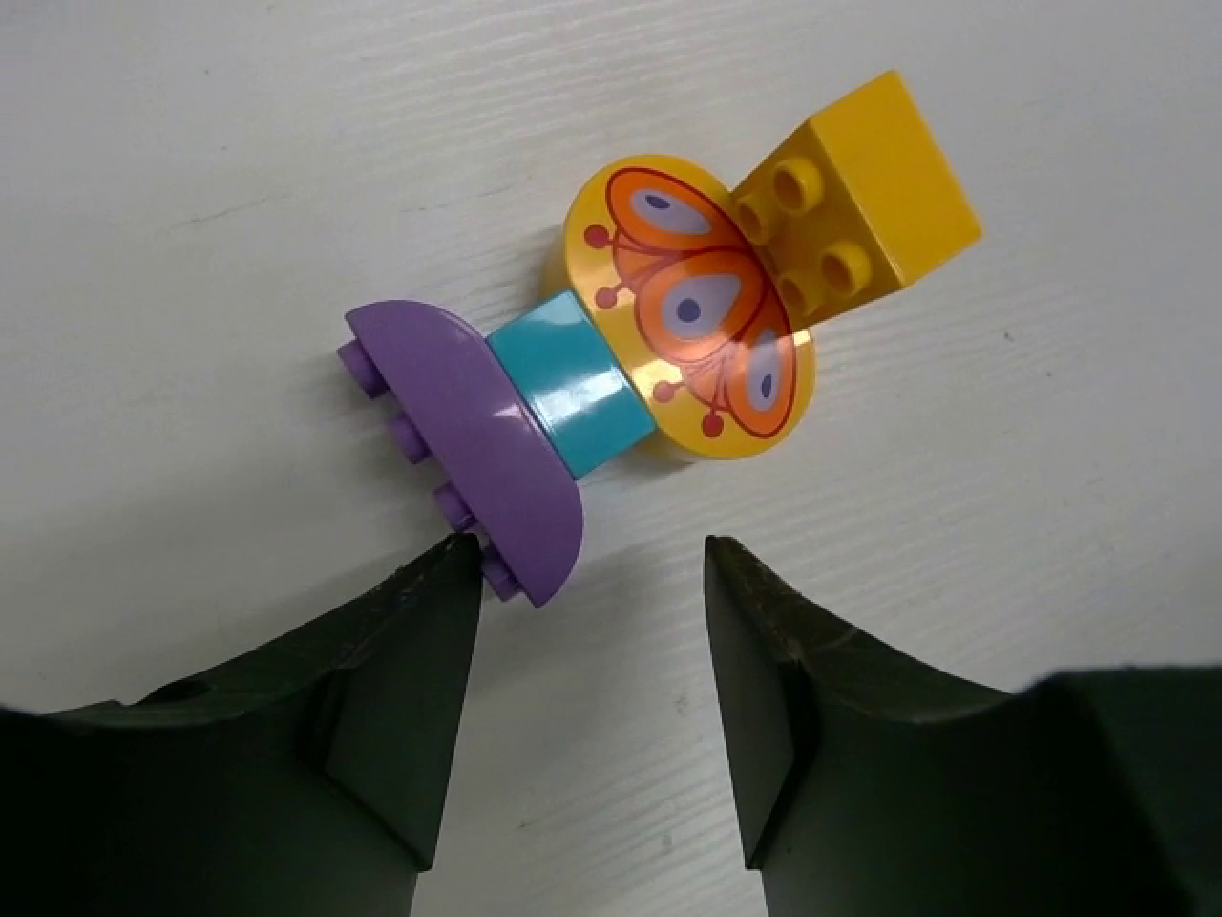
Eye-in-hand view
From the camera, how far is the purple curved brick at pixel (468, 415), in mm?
132 mm.
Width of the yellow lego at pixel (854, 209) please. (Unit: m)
0.033 m.
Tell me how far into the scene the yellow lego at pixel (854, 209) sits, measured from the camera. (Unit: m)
0.114 m.
